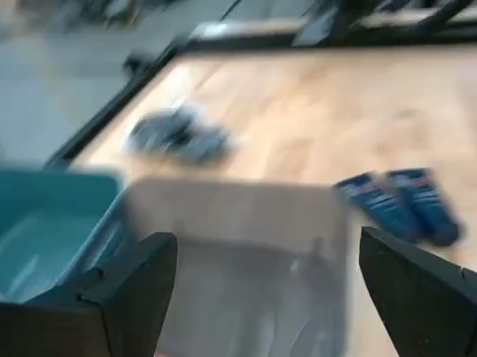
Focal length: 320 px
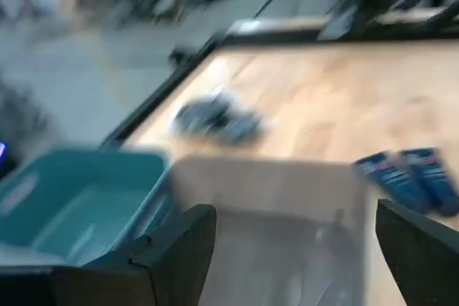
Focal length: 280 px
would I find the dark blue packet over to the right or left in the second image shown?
right
